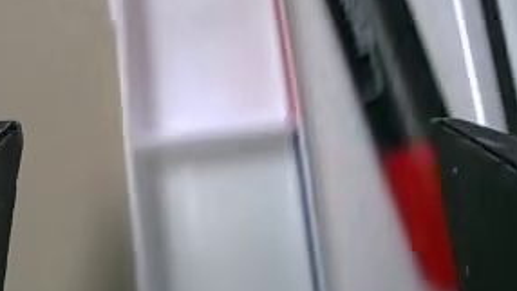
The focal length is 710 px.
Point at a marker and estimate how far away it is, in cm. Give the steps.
Pixel: (394, 84)
Opposite edges: (342, 48), (412, 24)
Size in pixels = sqrt((412 - 342)^2 + (48 - 24)^2) = 74 px
True size: about 1.5 cm
Distance = focal length * true size / size in pixels = 710 * 1.5 / 74 = 14.4 cm
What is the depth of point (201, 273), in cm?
15.6
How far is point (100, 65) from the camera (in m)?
0.173
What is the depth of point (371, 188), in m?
0.154
